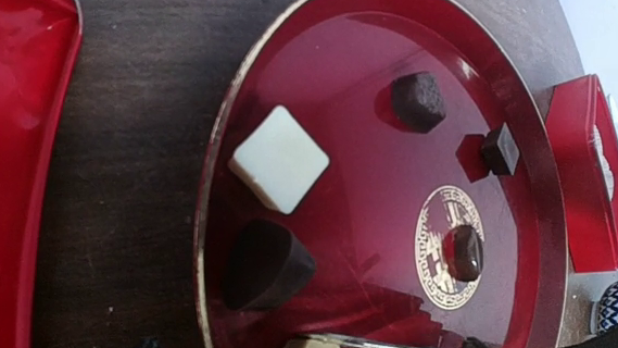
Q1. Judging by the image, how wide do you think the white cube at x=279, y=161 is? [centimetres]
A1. roughly 2.6 centimetres

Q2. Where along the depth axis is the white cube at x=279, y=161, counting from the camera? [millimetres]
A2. roughly 120 millimetres

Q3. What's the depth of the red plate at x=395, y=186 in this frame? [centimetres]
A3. roughly 17.5 centimetres

